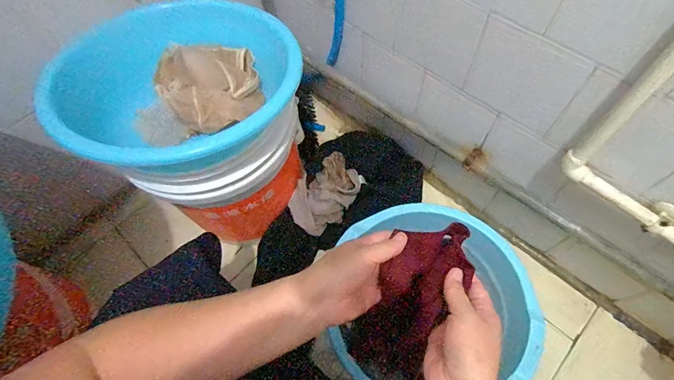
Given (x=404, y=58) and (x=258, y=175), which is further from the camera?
(x=404, y=58)

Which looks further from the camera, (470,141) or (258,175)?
(470,141)

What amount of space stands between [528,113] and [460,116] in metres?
0.13

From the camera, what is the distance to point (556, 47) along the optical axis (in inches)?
17.88

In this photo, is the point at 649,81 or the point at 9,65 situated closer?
the point at 649,81

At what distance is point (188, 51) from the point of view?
1.979ft

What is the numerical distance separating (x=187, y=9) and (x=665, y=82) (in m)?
0.66

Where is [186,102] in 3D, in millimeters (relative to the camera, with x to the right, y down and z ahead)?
(-233, -134, 558)

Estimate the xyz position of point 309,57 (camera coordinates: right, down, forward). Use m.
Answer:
(-0.068, -0.325, 0.886)

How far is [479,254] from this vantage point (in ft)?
2.31

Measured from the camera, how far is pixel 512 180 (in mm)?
650

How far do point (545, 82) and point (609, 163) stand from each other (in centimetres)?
14.2

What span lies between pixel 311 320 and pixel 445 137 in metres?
0.51

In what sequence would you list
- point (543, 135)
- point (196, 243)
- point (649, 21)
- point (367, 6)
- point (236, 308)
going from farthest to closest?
point (367, 6) > point (543, 135) > point (196, 243) > point (649, 21) > point (236, 308)

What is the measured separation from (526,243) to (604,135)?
379mm

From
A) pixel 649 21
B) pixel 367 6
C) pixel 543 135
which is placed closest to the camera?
pixel 649 21

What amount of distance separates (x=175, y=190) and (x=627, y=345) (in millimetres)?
866

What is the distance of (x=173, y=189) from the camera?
527 millimetres

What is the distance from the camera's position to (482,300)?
0.35 metres

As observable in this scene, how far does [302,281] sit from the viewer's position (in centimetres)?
33.0

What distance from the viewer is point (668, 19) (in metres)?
0.35

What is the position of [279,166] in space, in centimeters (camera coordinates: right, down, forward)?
(-9.5, -3.9, 59.6)

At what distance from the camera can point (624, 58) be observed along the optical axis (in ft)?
1.33
